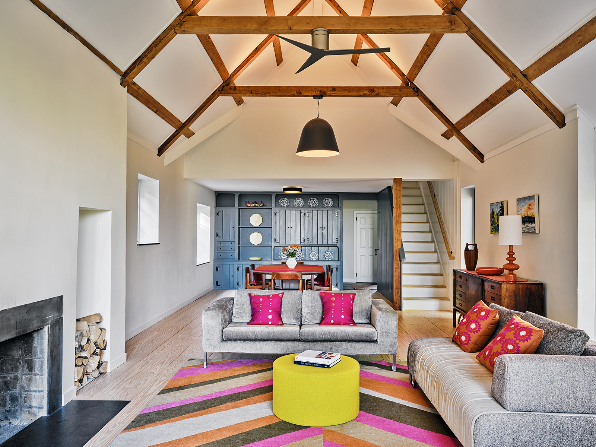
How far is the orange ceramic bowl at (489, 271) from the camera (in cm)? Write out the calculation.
Edges: (475, 271), (504, 271)
Physical size ≈ 36.9 cm
Size in the image = 504 − 475 = 29 px
Focal length ≈ 400 px
Depth = focal length × physical size ÷ size in the image = 400 × 36.9 ÷ 29 = 509.0 cm
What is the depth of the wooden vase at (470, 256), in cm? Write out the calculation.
Edges: (471, 243), (471, 270)
Physical size ≈ 38.7 cm
Size in the image = 270 − 243 = 27 px
Depth = focal length × physical size ÷ size in the image = 400 × 38.7 ÷ 27 = 573.3 cm
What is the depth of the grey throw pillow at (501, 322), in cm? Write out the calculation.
Edges: (485, 344), (523, 315)
Physical size ≈ 38.2 cm
Size in the image = √((523 − 485)² + (344 − 315)²) = 48 px
Depth = focal length × physical size ÷ size in the image = 400 × 38.2 ÷ 48 = 318.3 cm
